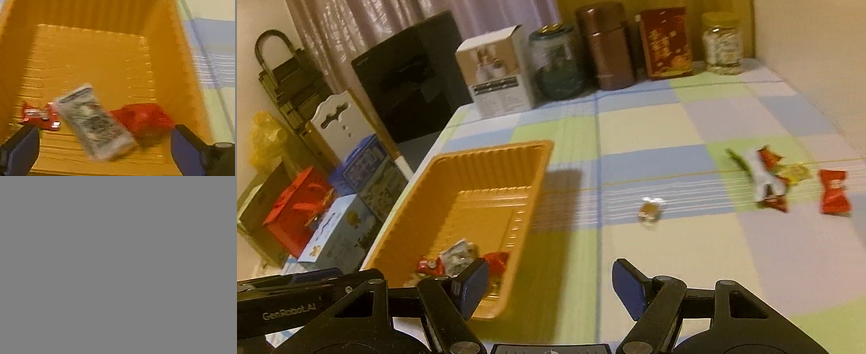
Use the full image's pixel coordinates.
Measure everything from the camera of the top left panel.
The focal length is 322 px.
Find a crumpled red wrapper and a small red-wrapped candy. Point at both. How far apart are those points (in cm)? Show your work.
Crumpled red wrapper: pixel (144, 118), depth ≈ 29.7 cm
Small red-wrapped candy: pixel (40, 114), depth ≈ 31.3 cm
Offset in the image plane ≈ 10.2 cm
Depth offset = 31.3 - 29.7 = 1.6 cm
Straight-line distance = sqrt(offset in the image plane^2 + depth offset^2) = sqrt(10.2^2 + 1.6^2) = 10.3 cm
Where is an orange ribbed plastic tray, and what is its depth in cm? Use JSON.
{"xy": [97, 20], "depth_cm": 43.9}
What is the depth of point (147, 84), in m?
0.386
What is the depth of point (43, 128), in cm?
31.8
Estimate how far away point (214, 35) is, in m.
0.479
